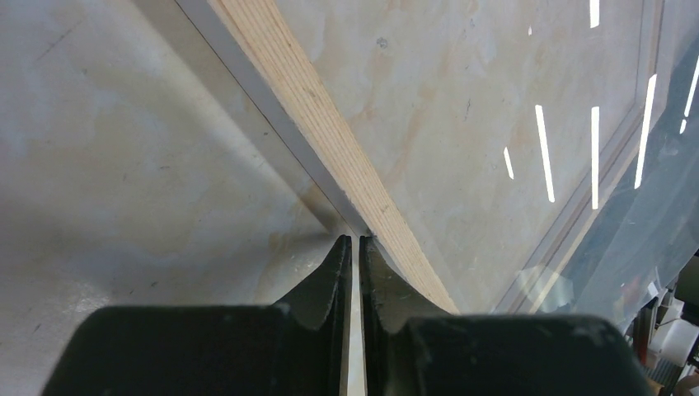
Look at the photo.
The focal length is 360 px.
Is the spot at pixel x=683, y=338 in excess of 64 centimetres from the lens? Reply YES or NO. YES
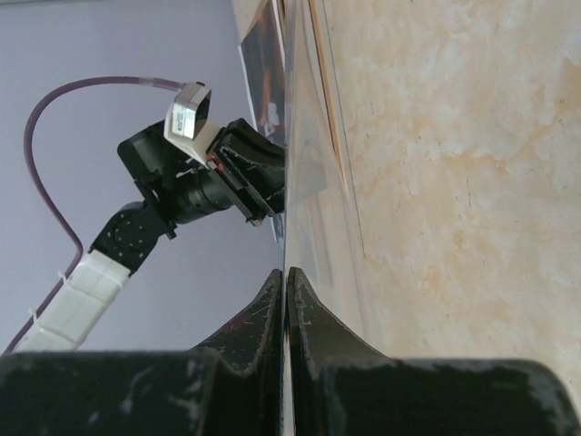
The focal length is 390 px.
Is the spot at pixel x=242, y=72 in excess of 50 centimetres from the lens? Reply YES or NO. YES
